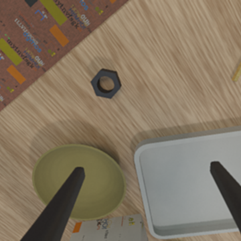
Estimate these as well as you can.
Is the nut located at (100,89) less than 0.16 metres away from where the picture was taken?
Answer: no
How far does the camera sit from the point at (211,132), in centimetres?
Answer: The point at (211,132) sits about 28 centimetres away.
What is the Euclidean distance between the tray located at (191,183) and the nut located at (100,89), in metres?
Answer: It comes to 0.20 metres.
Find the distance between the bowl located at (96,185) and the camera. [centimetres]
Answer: I'd say 34 centimetres.
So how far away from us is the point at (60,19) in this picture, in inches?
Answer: Estimated at 42 inches.
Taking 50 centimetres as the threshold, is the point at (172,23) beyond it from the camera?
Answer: no
